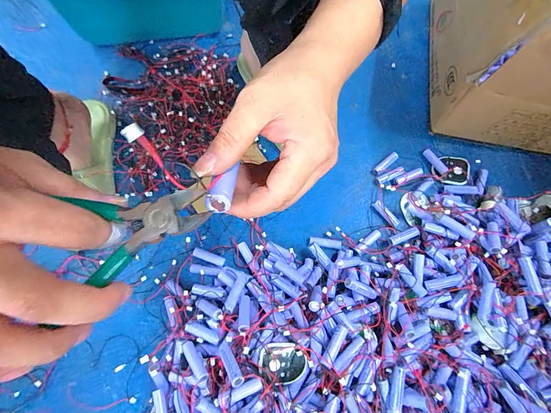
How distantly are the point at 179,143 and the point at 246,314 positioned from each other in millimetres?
306

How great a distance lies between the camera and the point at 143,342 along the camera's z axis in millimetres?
442

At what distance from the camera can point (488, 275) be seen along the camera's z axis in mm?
397

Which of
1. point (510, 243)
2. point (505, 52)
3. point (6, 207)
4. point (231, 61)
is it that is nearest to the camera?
point (6, 207)

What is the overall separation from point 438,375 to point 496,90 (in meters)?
0.377

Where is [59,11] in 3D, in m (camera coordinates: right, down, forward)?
(-0.364, -0.331, 0.508)

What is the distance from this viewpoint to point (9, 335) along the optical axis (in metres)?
0.128

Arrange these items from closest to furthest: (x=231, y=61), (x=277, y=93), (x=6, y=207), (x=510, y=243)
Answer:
(x=6, y=207), (x=277, y=93), (x=510, y=243), (x=231, y=61)

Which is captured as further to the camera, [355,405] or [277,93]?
[355,405]

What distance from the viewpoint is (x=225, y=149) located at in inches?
6.58

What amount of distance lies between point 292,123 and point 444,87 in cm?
41.9

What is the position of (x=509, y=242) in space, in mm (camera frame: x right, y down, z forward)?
(333, 50, 408)

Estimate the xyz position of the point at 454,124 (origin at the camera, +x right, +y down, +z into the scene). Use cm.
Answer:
(28.4, -13.0, 45.3)

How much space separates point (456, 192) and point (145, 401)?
56.6 cm

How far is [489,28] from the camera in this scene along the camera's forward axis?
35.4cm

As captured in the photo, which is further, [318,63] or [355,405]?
[355,405]

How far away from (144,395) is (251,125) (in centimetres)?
43.5

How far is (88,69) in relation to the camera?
58.5 cm

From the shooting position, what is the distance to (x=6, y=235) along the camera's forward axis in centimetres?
12.4

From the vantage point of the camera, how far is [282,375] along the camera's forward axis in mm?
365

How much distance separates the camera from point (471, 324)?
0.412 meters

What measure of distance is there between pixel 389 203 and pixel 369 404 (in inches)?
11.30

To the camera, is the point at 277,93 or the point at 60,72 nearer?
the point at 277,93
